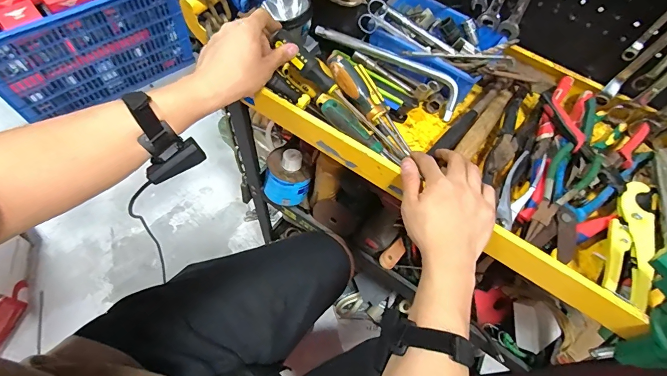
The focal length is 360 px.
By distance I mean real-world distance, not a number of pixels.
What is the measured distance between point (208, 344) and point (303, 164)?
1.303ft

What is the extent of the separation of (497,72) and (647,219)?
0.272 metres

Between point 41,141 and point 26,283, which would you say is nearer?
point 41,141

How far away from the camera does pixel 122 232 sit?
120.0 cm

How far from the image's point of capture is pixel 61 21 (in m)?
1.114

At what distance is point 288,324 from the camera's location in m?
0.550

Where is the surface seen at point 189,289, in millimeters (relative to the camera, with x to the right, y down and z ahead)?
(-209, 147, 525)

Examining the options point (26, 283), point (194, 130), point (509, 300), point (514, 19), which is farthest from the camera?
point (194, 130)

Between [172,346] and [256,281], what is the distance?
136 millimetres

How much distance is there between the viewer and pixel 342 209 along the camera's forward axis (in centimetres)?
75.4

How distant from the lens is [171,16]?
4.488 feet

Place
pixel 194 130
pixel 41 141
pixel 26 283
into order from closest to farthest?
1. pixel 41 141
2. pixel 26 283
3. pixel 194 130

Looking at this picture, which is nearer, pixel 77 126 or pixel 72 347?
pixel 77 126

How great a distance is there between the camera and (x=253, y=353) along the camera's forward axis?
516mm

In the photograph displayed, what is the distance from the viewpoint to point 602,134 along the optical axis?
584mm

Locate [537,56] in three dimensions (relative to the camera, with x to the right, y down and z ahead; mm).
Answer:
(337, -216, 598)

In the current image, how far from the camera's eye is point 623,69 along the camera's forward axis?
54.2cm

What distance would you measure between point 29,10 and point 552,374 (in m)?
1.637

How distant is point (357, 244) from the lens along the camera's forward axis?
740mm

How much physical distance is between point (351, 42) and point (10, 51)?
3.724ft

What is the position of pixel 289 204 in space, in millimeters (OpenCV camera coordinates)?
(-94, 35, 784)

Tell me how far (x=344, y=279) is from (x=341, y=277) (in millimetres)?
14

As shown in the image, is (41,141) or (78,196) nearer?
(41,141)
